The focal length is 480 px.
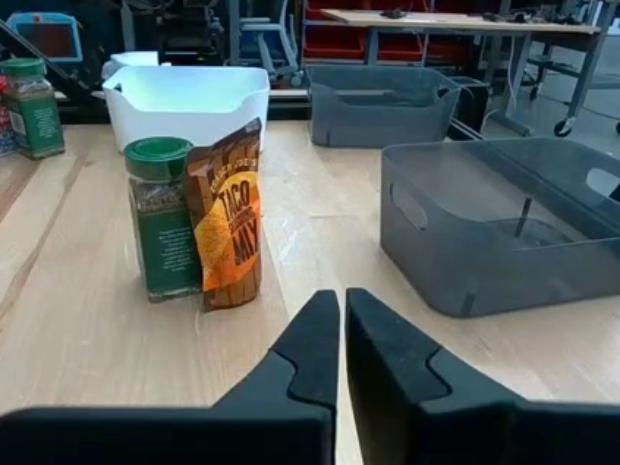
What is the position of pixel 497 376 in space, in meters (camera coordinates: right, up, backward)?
(0.115, -0.088, -0.296)

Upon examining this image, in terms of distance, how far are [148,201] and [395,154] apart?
19.9 cm

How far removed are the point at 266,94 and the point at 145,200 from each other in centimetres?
29.1

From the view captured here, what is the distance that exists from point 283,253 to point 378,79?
0.408 meters

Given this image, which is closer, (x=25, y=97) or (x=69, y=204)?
(x=69, y=204)

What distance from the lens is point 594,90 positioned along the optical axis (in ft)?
14.172

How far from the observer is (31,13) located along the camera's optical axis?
7.820 ft

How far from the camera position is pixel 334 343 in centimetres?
7.7

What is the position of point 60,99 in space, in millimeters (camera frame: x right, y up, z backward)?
(-360, 193, -665)

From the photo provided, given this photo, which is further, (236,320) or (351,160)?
(351,160)

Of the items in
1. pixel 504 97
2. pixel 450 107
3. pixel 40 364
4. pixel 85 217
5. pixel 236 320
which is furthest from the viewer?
pixel 504 97

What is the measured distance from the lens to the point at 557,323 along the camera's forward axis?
0.342 metres

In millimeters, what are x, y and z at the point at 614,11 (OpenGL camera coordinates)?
(2303, 1677, -3626)

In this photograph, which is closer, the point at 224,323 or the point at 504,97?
the point at 224,323

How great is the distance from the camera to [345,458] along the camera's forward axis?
0.788 ft

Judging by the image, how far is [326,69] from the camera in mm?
688

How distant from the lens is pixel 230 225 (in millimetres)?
308

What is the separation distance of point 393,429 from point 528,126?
13.145 feet

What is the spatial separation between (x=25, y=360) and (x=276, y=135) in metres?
0.448

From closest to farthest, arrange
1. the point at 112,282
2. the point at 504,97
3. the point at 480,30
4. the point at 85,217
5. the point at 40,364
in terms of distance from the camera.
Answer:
the point at 40,364, the point at 112,282, the point at 85,217, the point at 480,30, the point at 504,97

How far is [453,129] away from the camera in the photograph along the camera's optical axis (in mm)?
680

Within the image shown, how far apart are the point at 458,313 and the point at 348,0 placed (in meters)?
4.849

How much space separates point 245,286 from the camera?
0.332 m
